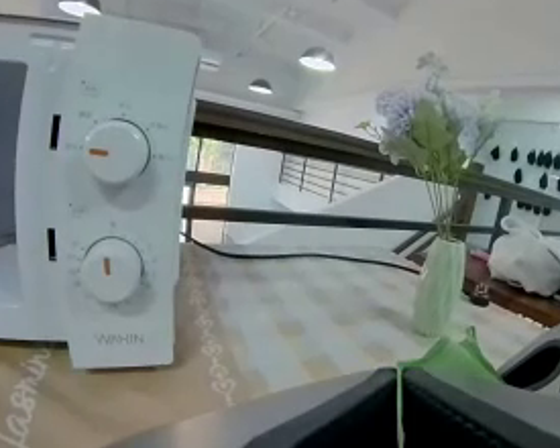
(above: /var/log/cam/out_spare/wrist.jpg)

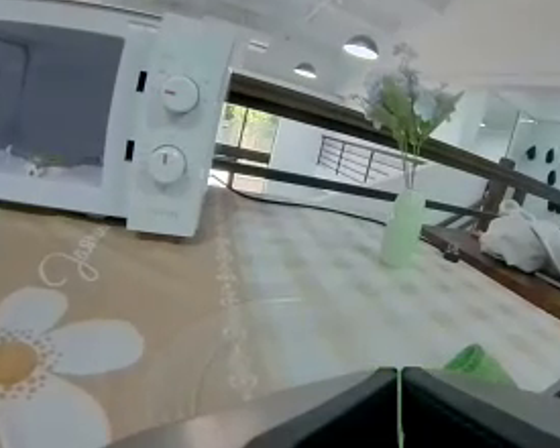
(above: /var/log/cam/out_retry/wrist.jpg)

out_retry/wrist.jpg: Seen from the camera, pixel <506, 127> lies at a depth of 159.9 inches.
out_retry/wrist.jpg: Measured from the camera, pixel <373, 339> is 10.6 inches away.
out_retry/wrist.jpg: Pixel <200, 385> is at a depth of 7.8 inches.
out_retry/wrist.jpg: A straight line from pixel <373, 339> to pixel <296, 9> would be 237.7 inches long.
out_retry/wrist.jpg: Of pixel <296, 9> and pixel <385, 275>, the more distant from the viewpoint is pixel <296, 9>.
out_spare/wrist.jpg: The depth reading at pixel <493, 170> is 169.4 inches.
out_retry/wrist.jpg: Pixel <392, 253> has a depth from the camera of 17.7 inches.
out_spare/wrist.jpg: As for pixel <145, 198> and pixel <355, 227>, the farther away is pixel <355, 227>.
